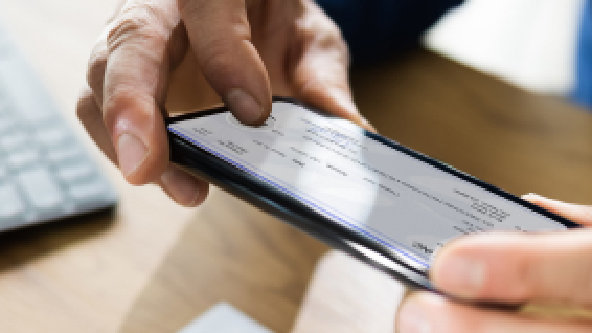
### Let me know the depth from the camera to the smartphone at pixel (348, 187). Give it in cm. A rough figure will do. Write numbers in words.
thirty-two centimetres

